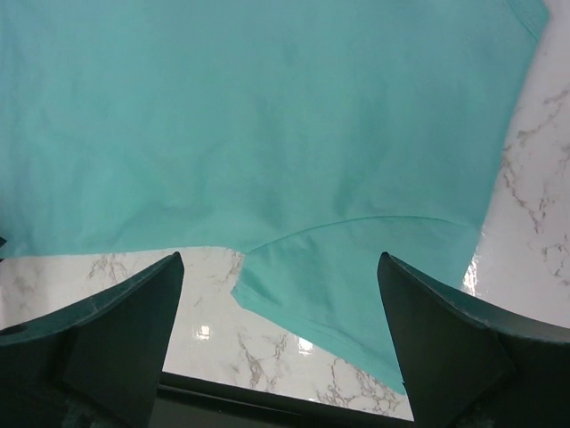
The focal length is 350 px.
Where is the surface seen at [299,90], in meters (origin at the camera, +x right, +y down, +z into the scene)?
(0.013, -0.101, 0.283)

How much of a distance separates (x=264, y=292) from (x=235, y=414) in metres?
0.126

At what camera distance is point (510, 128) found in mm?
229

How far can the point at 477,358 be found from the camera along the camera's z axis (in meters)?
0.073

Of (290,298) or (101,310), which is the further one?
(290,298)

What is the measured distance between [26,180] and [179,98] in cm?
24.7

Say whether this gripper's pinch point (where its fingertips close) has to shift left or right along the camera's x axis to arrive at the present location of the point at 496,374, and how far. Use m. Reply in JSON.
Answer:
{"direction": "right", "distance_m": 0.043}

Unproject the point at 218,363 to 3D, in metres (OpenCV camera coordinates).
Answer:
(-0.062, 0.143, 0.333)

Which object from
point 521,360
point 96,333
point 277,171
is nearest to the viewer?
point 521,360

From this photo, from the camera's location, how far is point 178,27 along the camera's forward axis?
12.73 inches

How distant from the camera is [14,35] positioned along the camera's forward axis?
1.352 feet

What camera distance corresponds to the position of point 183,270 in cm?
15.2

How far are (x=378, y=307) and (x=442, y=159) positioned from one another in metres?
0.121

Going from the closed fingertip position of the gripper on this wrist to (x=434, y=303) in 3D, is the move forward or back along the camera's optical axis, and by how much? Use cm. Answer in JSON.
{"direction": "back", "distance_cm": 5.4}

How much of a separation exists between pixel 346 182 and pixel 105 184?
10.25 inches

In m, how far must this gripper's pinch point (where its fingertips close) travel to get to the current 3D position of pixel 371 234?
0.139

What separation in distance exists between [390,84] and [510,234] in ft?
0.443

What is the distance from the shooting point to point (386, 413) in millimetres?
275

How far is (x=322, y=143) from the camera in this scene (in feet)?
0.914

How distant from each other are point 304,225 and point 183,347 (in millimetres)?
180

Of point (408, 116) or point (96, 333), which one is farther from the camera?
point (408, 116)

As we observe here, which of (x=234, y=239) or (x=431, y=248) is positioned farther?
(x=234, y=239)

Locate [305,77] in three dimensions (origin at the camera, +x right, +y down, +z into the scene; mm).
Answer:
(17, -111, 280)

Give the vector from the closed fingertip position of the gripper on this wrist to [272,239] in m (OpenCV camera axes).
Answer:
(-0.008, 0.000, 0.153)

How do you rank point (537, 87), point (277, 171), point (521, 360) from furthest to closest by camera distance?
point (277, 171)
point (537, 87)
point (521, 360)

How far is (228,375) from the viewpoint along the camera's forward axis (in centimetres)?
33.0

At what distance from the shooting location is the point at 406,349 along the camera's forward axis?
0.117 m
